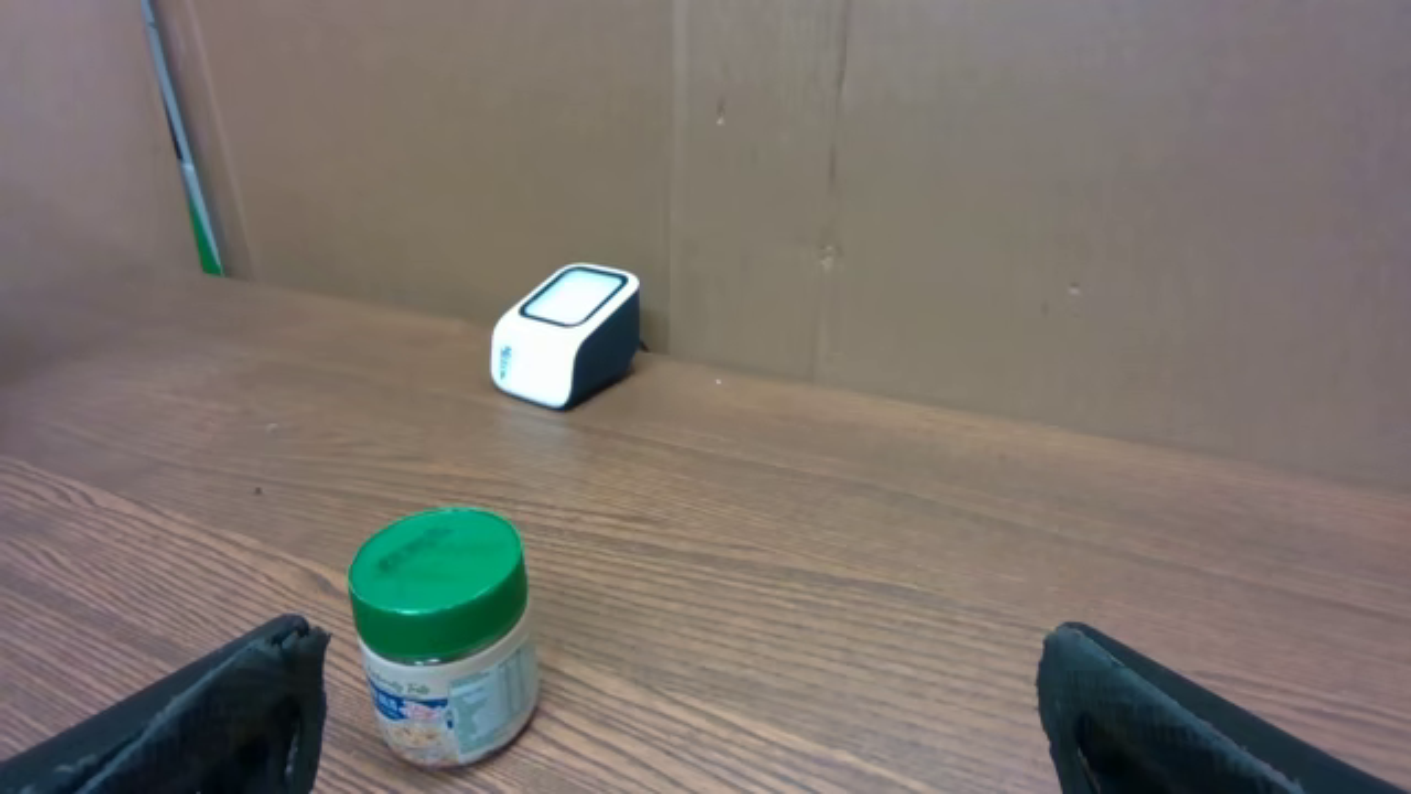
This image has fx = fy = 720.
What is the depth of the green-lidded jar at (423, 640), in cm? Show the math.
Physical size ≈ 6.0 cm
Endpoints: (363, 651), (528, 623)
Size in pixels = √((528 - 363)² + (651 - 623)²) = 167 px
Depth = focal length × physical size / size in pixels = 720 × 6.0 / 167 = 25.9 cm
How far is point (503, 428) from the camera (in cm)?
55.6
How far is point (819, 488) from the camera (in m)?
0.49
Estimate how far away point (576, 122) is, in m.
0.66
